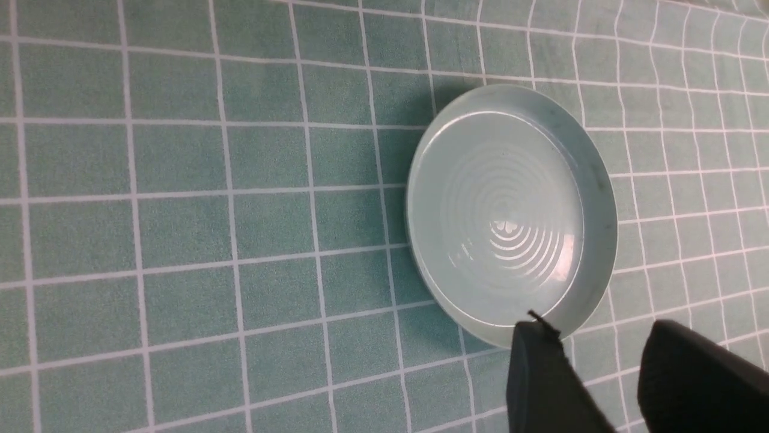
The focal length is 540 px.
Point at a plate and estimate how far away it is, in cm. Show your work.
Location: (511, 208)
Edge pixels: (484, 87), (529, 309)
Span in the image = sqrt((529 - 484)**2 + (309 - 87)**2) = 227 px
Actual span ~ 16.3 cm
Distance = focal length * actual span / span in the image = 540 * 16.3 / 227 = 38.8 cm
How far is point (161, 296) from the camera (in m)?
0.287
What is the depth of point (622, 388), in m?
0.446
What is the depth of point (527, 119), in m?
0.410
